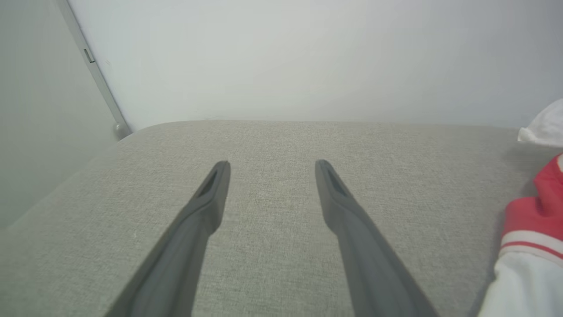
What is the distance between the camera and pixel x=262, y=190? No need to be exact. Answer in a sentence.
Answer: Measured from the camera, pixel x=262, y=190 is 23 cm away.
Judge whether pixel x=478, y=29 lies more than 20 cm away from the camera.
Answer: yes
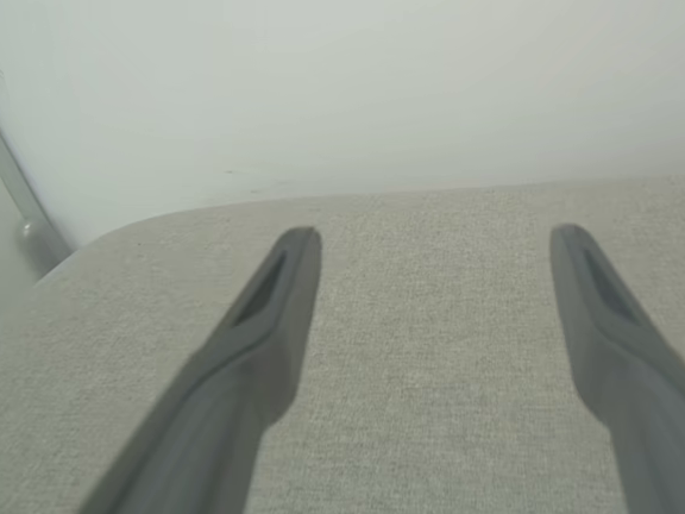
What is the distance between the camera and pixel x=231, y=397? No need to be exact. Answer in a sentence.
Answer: Measured from the camera, pixel x=231, y=397 is 8 cm away.
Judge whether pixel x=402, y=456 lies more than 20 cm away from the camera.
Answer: yes
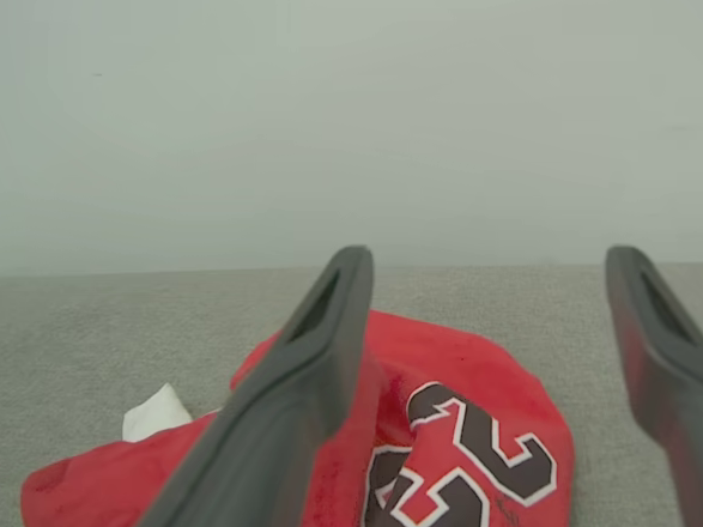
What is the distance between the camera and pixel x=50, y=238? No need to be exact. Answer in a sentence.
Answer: Measured from the camera, pixel x=50, y=238 is 87 cm away.
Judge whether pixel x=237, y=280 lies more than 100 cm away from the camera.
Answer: no
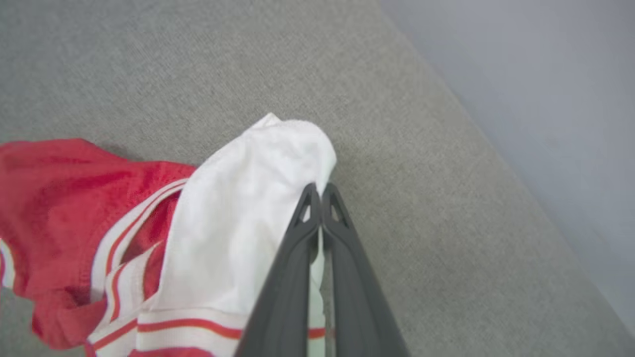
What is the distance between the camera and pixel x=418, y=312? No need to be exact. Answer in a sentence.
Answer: Measured from the camera, pixel x=418, y=312 is 17 cm away.
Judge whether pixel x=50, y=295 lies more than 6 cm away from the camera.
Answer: yes
